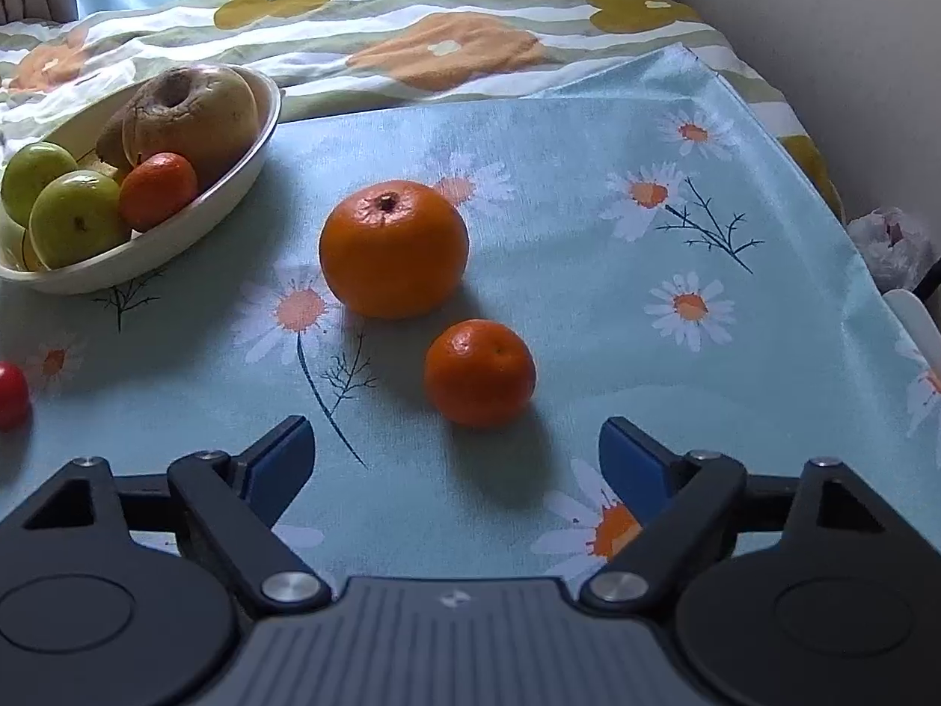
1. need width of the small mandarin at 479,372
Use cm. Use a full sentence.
The small mandarin at 479,372 has a width of 4cm.
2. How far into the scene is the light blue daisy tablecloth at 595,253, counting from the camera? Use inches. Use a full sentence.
The light blue daisy tablecloth at 595,253 lies at roughly 10in from the camera.
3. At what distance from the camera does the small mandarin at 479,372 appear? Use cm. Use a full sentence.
The small mandarin at 479,372 appears at a camera distance of 17cm.
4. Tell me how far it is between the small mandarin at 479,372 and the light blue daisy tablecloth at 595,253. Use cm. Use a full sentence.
Taking depth into account, the small mandarin at 479,372 and the light blue daisy tablecloth at 595,253 are 10cm apart.
